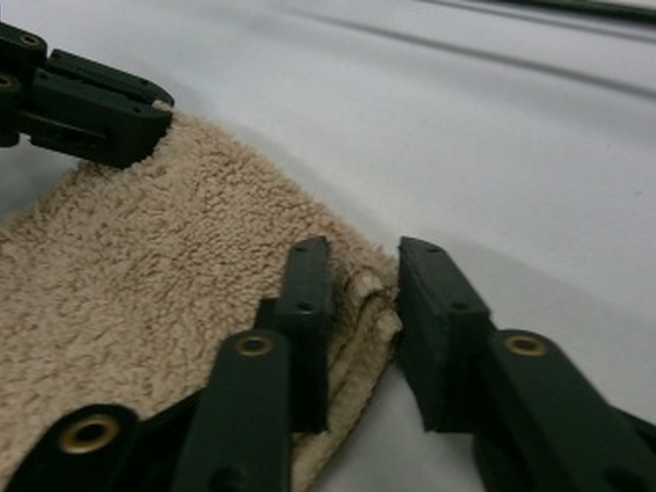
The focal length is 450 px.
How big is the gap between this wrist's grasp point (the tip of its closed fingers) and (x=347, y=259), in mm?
14

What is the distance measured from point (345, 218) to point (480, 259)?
40mm

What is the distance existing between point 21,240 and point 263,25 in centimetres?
12.5

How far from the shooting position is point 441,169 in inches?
5.11

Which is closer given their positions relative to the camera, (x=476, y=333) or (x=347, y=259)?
(x=476, y=333)

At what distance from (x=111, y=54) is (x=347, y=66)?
0.412ft

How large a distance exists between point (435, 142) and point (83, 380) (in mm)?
114

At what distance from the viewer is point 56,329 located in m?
0.12

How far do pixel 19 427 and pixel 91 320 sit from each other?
0.03 m

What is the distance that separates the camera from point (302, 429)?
0.234 feet

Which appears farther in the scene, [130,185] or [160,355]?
[130,185]

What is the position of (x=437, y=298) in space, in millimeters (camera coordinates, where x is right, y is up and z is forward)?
(18, -9, 74)

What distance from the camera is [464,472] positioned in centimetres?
9.3

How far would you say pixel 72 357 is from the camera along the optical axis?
107mm

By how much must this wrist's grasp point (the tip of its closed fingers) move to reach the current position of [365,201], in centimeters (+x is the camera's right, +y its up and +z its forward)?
(0.3, 1.9, 1.9)

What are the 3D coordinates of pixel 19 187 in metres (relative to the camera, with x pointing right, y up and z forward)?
(-0.129, 0.024, 0.185)

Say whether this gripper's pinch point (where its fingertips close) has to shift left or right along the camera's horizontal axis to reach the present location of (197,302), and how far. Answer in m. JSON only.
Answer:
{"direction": "left", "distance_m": 0.039}

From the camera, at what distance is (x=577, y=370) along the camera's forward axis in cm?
6.1

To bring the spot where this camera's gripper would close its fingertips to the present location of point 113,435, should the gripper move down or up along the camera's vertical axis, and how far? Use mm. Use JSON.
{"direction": "down", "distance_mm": 17}

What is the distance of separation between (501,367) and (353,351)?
0.110 feet

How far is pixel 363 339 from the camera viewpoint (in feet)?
0.30

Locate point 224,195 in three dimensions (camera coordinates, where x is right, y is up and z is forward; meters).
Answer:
(-0.029, 0.014, 0.125)

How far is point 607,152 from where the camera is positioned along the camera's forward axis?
117 mm

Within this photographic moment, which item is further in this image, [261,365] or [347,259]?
[347,259]

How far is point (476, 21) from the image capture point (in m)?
0.15

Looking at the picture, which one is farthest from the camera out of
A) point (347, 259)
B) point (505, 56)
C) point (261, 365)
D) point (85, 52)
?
point (85, 52)

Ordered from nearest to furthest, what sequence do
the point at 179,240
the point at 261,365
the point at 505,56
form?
the point at 261,365, the point at 179,240, the point at 505,56
